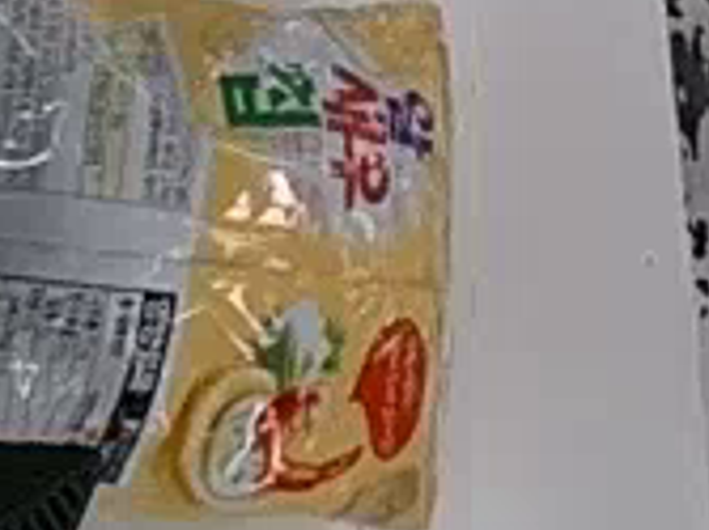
Check which of the surface at column 613, row 235 and the surface at column 384, row 231 is farther from the camera. Answer in a sentence.
The surface at column 613, row 235 is further.
between the surface at column 146, row 27 and the surface at column 549, row 332 which is further from camera
Tell me briefly.
Farther: the surface at column 549, row 332
Please verify whether the lens is less than 40 cm from the surface at column 235, row 290. Yes or no?
yes
What is the depth value of the surface at column 592, row 226 (cm)? Tell me briefly.
Close to 44.2 cm.
Estimate how far from the lens the surface at column 477, row 57 is. Give it in cm. Tell me briefly.
Estimated at 41.4 cm.
